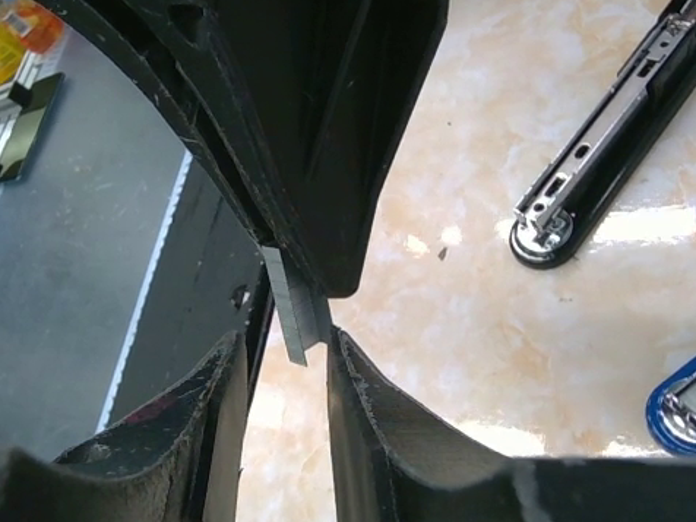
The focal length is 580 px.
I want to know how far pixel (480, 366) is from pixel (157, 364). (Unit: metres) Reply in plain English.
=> The real-world distance between pixel (480, 366) and pixel (157, 364) is approximately 0.249 metres.
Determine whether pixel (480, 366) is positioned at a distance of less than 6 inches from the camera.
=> No.
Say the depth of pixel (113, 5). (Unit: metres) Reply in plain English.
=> Pixel (113, 5) lies at roughly 0.117 metres from the camera.
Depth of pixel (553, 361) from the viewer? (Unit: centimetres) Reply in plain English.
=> Measured from the camera, pixel (553, 361) is 30.1 centimetres away.
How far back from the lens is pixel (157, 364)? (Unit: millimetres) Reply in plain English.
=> Pixel (157, 364) is at a depth of 433 millimetres.
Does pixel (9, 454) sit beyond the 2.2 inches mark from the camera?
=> No.
